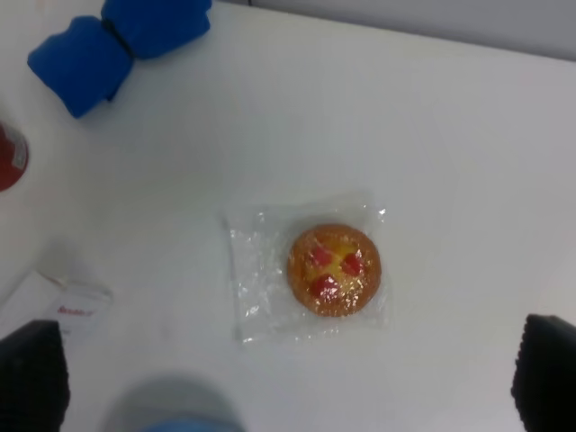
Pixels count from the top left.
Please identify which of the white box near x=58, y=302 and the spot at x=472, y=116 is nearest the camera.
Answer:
white box near x=58, y=302
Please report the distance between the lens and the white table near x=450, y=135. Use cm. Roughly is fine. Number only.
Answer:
47
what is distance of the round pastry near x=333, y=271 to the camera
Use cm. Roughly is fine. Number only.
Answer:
41
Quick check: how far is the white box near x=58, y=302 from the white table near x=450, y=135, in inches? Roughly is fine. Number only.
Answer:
13
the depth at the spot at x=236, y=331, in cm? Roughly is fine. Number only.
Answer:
44
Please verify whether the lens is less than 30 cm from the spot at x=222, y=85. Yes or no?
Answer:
no
